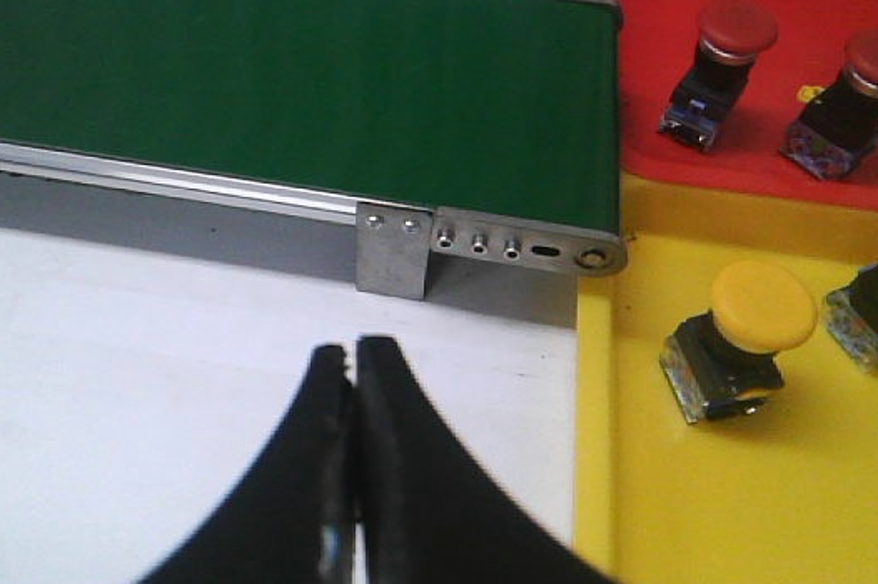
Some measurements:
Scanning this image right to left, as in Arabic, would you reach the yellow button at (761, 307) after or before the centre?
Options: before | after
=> before
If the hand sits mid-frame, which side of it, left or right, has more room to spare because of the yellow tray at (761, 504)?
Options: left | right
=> left
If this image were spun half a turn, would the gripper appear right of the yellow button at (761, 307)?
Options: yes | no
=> yes
